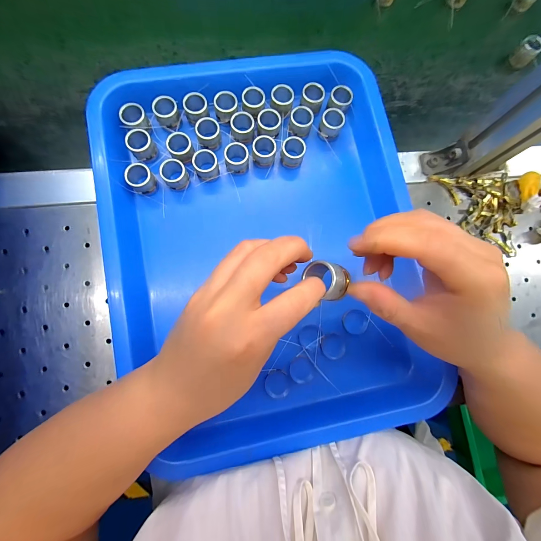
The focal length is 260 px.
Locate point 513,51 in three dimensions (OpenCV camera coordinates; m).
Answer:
(0.323, -0.291, 0.345)

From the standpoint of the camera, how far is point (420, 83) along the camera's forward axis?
334 millimetres

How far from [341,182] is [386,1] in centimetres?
26.8

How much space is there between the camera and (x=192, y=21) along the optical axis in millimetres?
324

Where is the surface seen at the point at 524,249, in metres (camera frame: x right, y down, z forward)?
(0.299, -0.025, 0.305)

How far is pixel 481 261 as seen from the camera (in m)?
0.136

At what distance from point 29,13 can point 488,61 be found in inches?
22.73

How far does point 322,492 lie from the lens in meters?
0.194

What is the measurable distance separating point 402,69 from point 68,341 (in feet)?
1.636

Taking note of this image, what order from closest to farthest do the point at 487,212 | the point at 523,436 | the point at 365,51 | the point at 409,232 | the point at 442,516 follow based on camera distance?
the point at 409,232 < the point at 442,516 < the point at 523,436 < the point at 487,212 < the point at 365,51

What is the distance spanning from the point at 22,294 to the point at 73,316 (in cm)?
5.3

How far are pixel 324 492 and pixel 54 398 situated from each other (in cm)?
25.6

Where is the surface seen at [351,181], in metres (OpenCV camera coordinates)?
(0.092, -0.102, 0.296)

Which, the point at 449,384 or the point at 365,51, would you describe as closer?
the point at 449,384

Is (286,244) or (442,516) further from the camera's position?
(442,516)

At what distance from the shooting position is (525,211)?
30.7 centimetres

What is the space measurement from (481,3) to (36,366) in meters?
0.693

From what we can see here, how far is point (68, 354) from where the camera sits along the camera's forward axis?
25.4cm

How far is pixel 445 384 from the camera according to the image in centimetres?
23.6

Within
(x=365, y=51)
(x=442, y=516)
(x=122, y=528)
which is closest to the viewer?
(x=442, y=516)

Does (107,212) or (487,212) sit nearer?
(107,212)

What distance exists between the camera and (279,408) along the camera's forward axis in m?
0.256

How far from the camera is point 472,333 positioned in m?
0.151
